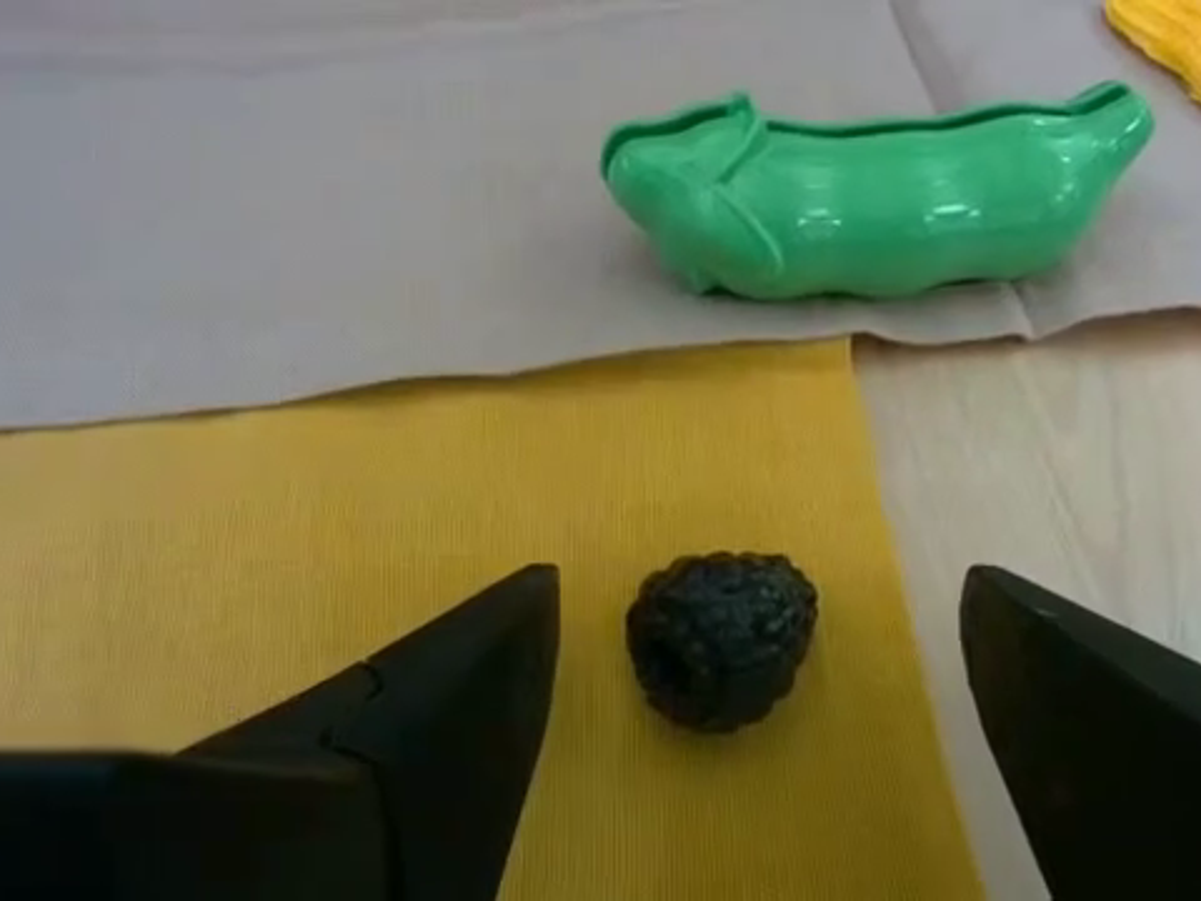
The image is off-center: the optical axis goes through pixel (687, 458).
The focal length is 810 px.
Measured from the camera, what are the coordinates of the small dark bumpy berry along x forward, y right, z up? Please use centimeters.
(10.3, 0.4, -2.0)

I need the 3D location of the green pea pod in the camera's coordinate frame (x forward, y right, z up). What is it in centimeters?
(13.2, 3.2, 4.1)

